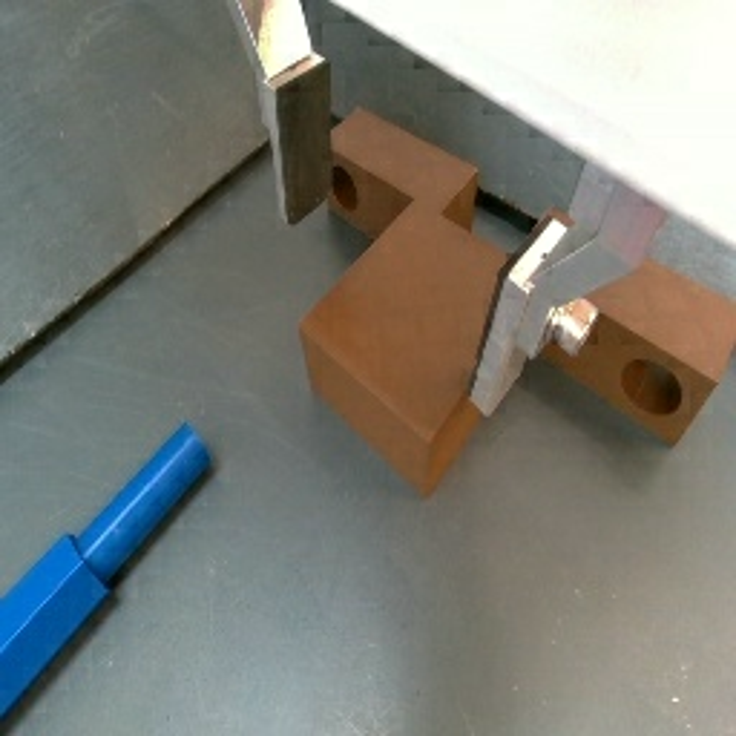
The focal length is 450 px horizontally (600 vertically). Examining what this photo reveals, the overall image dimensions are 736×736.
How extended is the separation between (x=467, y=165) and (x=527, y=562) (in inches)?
5.10

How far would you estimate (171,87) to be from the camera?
24.1 centimetres

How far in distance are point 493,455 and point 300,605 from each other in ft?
0.260

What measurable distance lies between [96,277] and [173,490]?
4.40 inches

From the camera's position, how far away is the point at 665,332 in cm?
14.9

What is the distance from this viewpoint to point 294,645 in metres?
0.141

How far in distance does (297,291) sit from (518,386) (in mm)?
105

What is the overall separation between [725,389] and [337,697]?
0.547 feet

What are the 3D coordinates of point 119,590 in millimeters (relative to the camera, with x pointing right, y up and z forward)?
(-83, -57, 153)

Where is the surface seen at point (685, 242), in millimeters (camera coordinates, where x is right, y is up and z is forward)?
(136, 40, 186)

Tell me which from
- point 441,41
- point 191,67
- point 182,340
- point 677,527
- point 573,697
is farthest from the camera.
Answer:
point 191,67

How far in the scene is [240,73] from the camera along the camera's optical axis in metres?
0.262

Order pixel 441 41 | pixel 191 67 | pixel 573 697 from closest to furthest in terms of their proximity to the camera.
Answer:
pixel 441 41
pixel 573 697
pixel 191 67

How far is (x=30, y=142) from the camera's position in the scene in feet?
0.680

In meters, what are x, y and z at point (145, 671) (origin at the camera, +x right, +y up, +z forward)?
(-0.067, -0.071, 0.140)

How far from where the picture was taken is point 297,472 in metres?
0.170

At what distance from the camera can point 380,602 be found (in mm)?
145

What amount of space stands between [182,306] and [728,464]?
0.230 meters

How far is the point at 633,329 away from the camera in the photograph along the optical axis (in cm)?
15.1

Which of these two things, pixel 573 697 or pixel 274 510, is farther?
pixel 274 510

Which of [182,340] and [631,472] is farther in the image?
[182,340]

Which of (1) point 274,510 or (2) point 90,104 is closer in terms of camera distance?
(1) point 274,510

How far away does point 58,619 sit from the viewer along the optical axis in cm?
13.6
